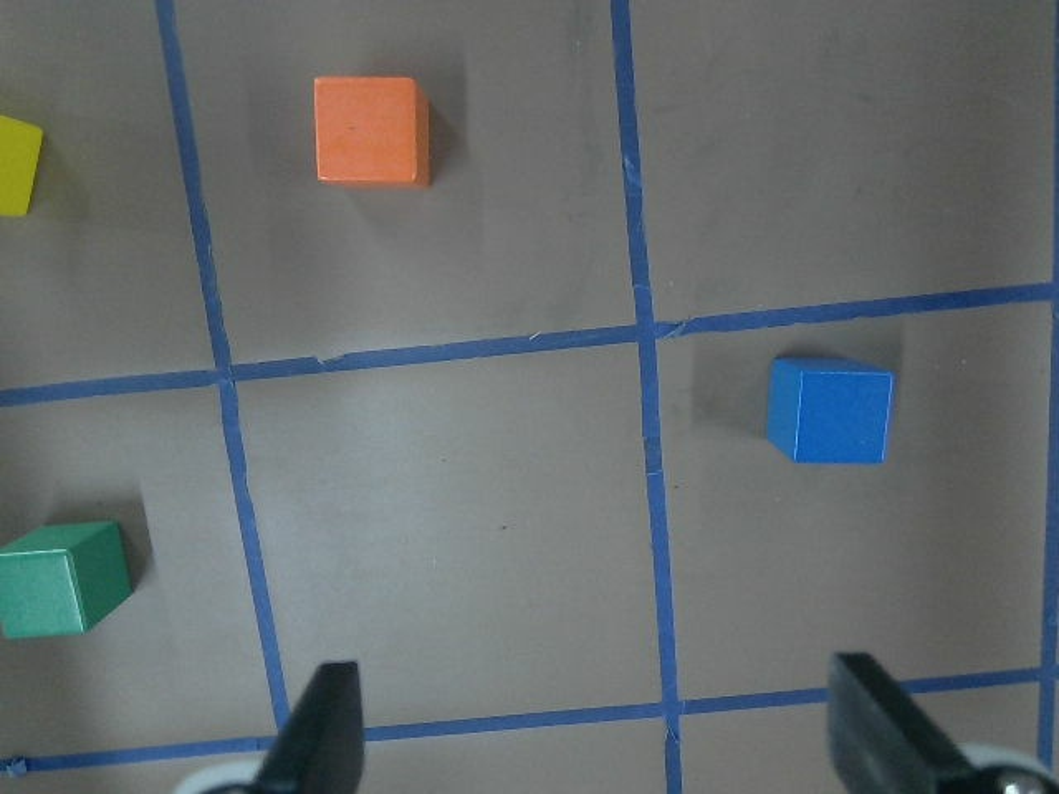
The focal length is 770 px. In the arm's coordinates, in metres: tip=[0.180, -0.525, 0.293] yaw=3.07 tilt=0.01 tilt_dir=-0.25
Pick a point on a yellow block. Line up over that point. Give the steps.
Yellow block: at (20, 139)
Where the gripper would land: (559, 440)
Offset right in the image ~ -0.281 m
Offset up in the image ~ 0.174 m
Image right, in the arm's axes = (cos(yaw), sin(yaw)) = (cos(3.07), sin(3.07)) = (-0.997, 0.072)
Image up, in the arm's axes = (-sin(yaw), cos(yaw)) = (-0.072, -0.997)
Move = offset right * image right + offset up * image up = -0.281 * (-0.997, 0.072) + 0.174 * (-0.072, -0.997) = (0.268, -0.194) m
Goal = tip + move = (0.180, -0.525) + (0.268, -0.194) = (0.448, -0.719) m
Distance to move = sqrt(0.268**2 + (-0.194)**2) = 0.331 m
Lined up before the move (within 0.02 m)? 0.331 >= 0.02, so no
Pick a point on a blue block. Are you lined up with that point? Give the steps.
Blue block: at (829, 404)
Where the gripper would land: (559, 440)
Offset right in the image ~ 0.139 m
Offset up in the image ~ 0.025 m
Image right, in the arm's axes = (cos(yaw), sin(yaw)) = (cos(3.07), sin(3.07)) = (-0.997, 0.072)
Image up, in the arm's axes = (-sin(yaw), cos(yaw)) = (-0.072, -0.997)
Move = offset right * image right + offset up * image up = 0.139 * (-0.997, 0.072) + 0.025 * (-0.072, -0.997) = (-0.140, -0.015) m
Goal = tip + move = (0.180, -0.525) + (-0.140, -0.015) = (0.040, -0.540) m
Distance to move = sqrt((-0.140)**2 + (-0.015)**2) = 0.141 m
Lined up (within 0.02 m)? 0.141 >= 0.02, so no
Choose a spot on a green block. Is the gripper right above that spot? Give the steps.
Green block: at (63, 574)
Where the gripper would land: (559, 440)
Offset right in the image ~ -0.272 m
Offset up in the image ~ -0.060 m
Image right, in the arm's axes = (cos(yaw), sin(yaw)) = (cos(3.07), sin(3.07)) = (-0.997, 0.072)
Image up, in the arm's axes = (-sin(yaw), cos(yaw)) = (-0.072, -0.997)
Move = offset right * image right + offset up * image up = -0.272 * (-0.997, 0.072) + (-0.060) * (-0.072, -0.997) = (0.276, 0.040) m
Goal = tip + move = (0.180, -0.525) + (0.276, 0.040) = (0.456, -0.485) m
Distance to move = sqrt(0.276**2 + 0.040**2) = 0.279 m
Lined up (within 0.02 m)? 0.279 >= 0.02, so no
